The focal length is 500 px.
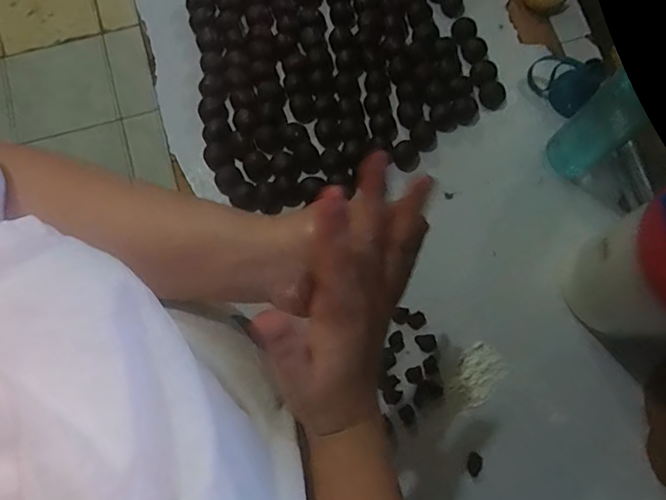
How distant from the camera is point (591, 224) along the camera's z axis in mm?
696

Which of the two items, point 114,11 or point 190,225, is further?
point 114,11

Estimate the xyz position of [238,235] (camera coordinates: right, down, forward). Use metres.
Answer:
(-0.064, -0.010, 0.339)

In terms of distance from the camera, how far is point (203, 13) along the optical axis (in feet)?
2.49

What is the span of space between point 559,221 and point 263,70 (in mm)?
481

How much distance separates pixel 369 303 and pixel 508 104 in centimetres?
52.5

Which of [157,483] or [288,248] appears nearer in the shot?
[157,483]

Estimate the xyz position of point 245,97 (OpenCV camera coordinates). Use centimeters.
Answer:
(-12.8, -22.3, 73.3)

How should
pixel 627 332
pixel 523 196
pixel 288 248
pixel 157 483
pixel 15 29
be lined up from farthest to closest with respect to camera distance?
pixel 15 29
pixel 523 196
pixel 627 332
pixel 288 248
pixel 157 483

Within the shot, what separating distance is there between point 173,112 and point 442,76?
15.53 inches

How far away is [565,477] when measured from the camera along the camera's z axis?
0.63 metres

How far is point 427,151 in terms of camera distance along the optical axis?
0.71 m

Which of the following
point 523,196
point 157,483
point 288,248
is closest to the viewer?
point 157,483

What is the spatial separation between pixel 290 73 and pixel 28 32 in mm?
1414

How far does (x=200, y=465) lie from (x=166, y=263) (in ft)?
0.49

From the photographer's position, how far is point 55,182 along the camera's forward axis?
35.2 centimetres

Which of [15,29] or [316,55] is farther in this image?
[15,29]

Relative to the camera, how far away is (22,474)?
15.2 cm

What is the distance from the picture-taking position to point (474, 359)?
65.2cm

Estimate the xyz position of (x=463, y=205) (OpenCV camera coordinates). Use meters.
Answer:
(0.185, -0.063, 0.709)

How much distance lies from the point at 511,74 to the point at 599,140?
7.33 inches

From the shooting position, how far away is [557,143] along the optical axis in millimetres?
693

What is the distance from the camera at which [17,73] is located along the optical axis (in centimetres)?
162.1
